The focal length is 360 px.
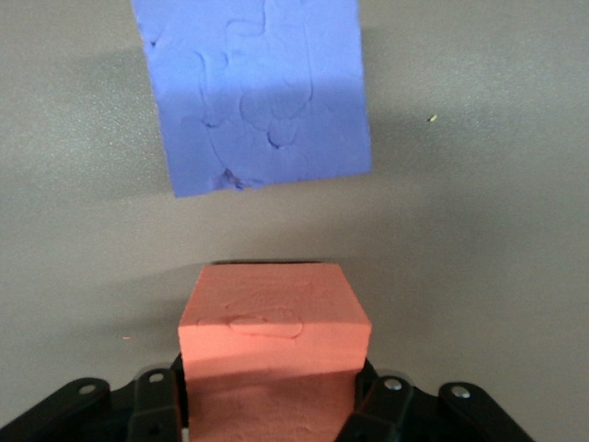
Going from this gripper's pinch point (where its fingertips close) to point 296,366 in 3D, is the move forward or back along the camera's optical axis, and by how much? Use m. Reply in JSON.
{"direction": "back", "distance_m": 0.042}

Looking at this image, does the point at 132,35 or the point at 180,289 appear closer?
the point at 132,35

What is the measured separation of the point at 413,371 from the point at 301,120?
16.1cm

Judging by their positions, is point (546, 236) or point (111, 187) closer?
point (111, 187)

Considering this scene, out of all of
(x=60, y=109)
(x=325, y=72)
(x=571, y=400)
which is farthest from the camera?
(x=571, y=400)

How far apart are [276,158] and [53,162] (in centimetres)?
11.2

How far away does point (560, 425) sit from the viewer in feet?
0.722

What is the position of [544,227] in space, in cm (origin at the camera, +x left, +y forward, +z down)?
(-13.1, 18.7, 0.2)

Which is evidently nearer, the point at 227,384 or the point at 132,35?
the point at 227,384

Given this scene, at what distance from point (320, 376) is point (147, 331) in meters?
0.098

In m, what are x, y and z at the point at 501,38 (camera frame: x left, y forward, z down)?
(-0.093, 0.162, -0.086)

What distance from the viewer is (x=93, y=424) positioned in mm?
103

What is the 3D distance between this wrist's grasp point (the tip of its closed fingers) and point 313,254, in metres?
0.053

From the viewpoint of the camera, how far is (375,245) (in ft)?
0.589

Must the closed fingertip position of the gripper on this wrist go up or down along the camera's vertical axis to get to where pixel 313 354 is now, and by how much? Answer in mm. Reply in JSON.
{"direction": "up", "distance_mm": 18}

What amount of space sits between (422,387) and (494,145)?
13.7 centimetres

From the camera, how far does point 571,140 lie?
0.177 meters

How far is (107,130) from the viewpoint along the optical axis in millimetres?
154

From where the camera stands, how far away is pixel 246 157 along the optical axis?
0.105 meters

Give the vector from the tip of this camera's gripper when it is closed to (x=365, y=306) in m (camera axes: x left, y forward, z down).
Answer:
(-0.046, 0.022, -0.020)

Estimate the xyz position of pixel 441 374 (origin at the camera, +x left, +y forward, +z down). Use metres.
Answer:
(-0.082, 0.202, 0.085)

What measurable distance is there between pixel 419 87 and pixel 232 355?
14.0 centimetres

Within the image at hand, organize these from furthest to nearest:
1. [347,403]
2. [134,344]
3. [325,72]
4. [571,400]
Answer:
[571,400]
[134,344]
[347,403]
[325,72]

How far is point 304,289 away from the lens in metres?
0.143

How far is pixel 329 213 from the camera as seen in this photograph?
0.173 m

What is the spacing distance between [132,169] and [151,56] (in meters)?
0.076

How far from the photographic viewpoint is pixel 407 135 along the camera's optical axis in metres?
0.168
